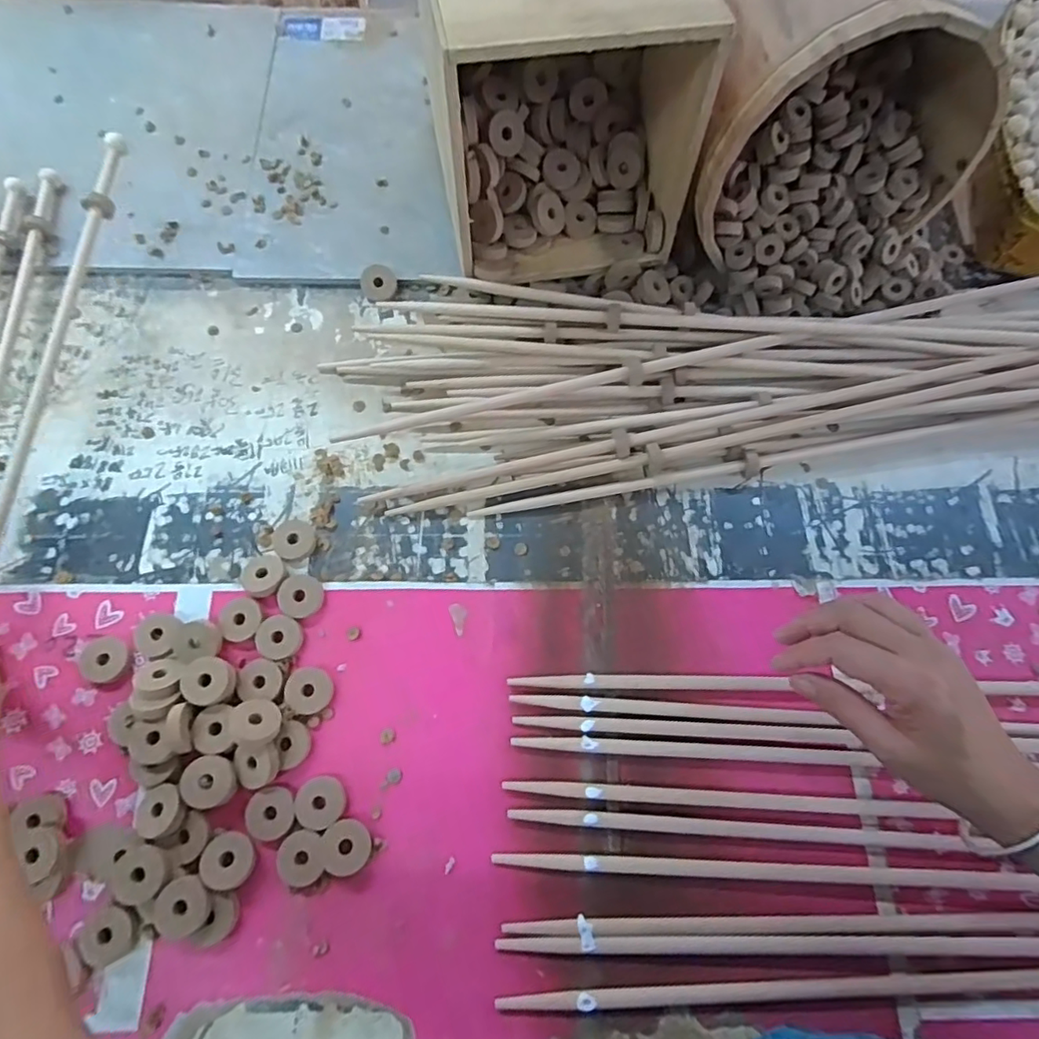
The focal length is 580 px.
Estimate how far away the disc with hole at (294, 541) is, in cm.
50.1
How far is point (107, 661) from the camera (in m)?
0.458
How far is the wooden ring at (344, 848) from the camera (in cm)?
41.9
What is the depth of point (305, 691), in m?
0.455
